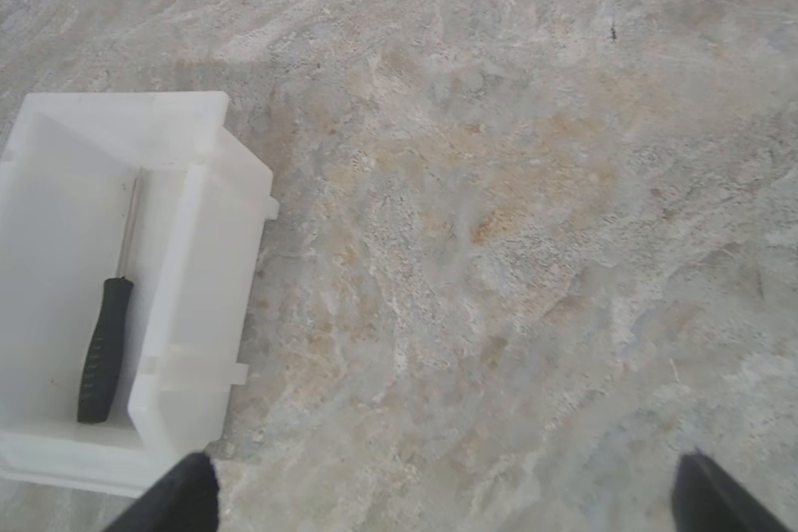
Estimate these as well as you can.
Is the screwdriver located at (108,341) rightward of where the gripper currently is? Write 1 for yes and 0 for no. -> 0
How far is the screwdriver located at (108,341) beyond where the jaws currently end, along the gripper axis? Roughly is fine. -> 16 centimeters
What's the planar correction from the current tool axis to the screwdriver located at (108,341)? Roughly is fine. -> left by 21 centimeters, down by 11 centimeters
